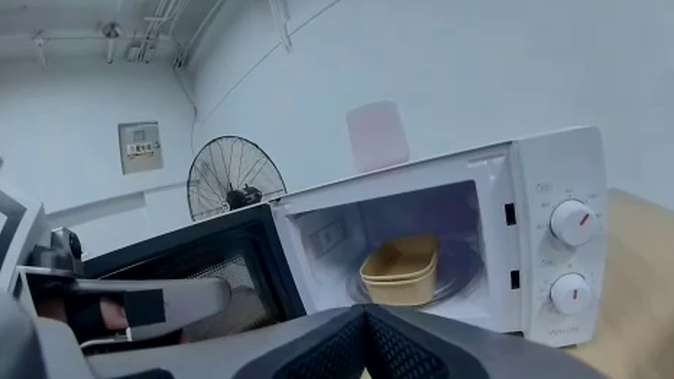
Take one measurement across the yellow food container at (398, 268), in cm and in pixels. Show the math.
True size: about 12.2 cm
Edges: (360, 270), (437, 270)
Size in the image = 437 - 360 = 77 px
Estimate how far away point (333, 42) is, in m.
1.247
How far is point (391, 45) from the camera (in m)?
1.058
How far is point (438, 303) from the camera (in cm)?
29.5
